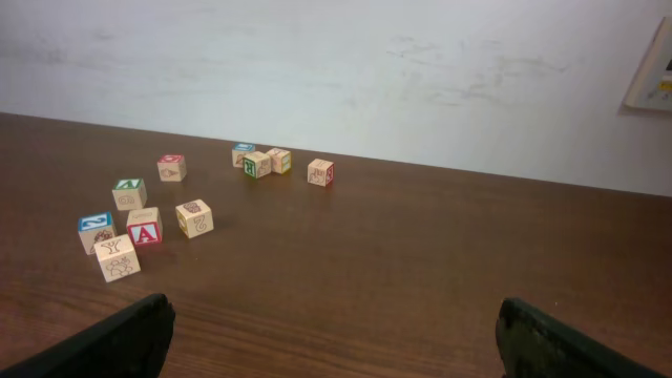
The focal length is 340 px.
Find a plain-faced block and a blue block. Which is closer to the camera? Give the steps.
Plain-faced block: pixel (194, 216), depth ≈ 38.6 cm
Blue block: pixel (96, 230), depth ≈ 35.0 cm
Depths: 35.0 < 38.6
Answer: blue block
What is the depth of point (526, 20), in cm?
48.9
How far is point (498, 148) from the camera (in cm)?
58.5
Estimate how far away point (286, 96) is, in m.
0.61
